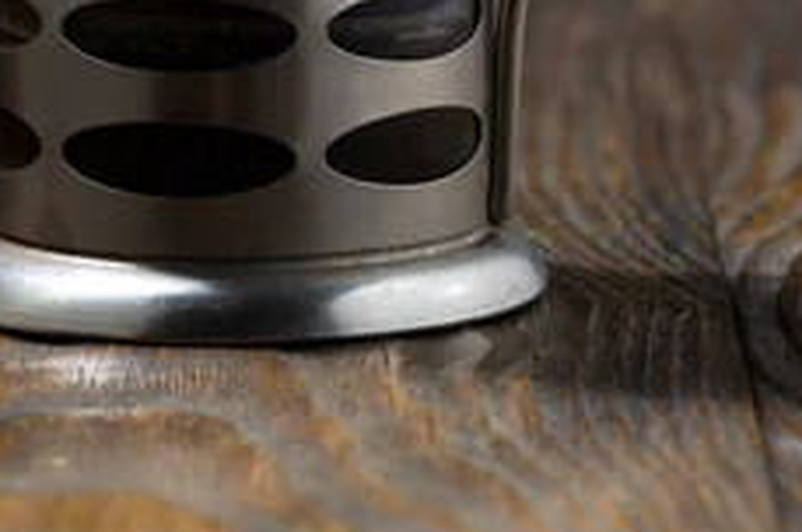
Looking through the camera, the oval cutout in metal @ (180, 159) is about 71 cm away.
Along the camera's viewing axis, the perforated metal band is 71 cm out.
The straight-line distance between the oval cutout in metal @ (180, 159) and the metal foot ring @ (229, 292) is 2 cm.
Along the camera's viewing axis, the metal foot ring is 71 cm out.
Between pixel (267, 194) and pixel (127, 148), the distance is 2 cm.
In camera coordinates, pixel (267, 194) has a depth of 71 cm.
The distance between the lens and pixel (145, 166) is 71 cm.
